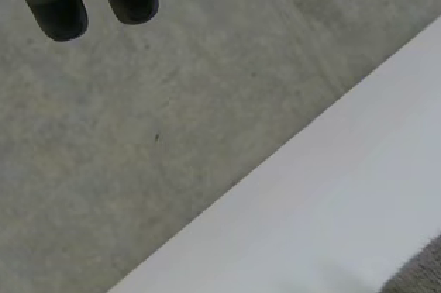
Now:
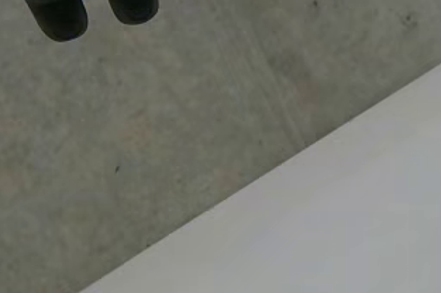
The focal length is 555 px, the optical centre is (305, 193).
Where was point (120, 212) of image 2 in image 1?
[165, 181]
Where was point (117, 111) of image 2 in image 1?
[149, 77]
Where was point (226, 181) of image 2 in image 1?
[268, 136]
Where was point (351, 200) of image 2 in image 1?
[411, 136]
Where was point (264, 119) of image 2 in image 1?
[299, 67]
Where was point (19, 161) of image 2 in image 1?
[57, 141]
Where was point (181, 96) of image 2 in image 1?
[211, 53]
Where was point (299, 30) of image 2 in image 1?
out of view
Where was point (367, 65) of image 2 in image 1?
out of view
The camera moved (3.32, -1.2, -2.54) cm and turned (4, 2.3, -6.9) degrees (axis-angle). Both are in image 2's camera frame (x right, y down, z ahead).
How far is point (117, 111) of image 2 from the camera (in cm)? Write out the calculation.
Match in image 1: (149, 77)
Lens distortion: small
With the camera's turn undone = (149, 77) rotated by (-4, -2.3, 6.9) degrees = (140, 97)
Disparity in x = 140 - 117 = 23 px
Pixels from centre = 140 - 305 = -165 px
Depth = (focal length * move right - pixels from centre * move ahead) / disparity = (555 * 3.32 - (-165) * (-2.54)) / 23 = (1842.6 - 419.1) / 23 = 1423.5 / 23 = 61.9 cm
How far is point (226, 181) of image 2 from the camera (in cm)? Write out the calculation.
Match in image 1: (268, 136)
Lens distortion: small
With the camera's turn undone = (268, 136) rotated by (-4, -2.3, 6.9) degrees = (251, 169)
Disparity in x = 251 - 226 = 25 px
Pixels from centre = 251 - 305 = -54 px
Depth = (focal length * move right - pixels from centre * move ahead) / disparity = (555 * 3.32 - (-54) * (-2.54)) / 25 = (1842.6 - 137.16) / 25 = 1705.44 / 25 = 68.2 cm
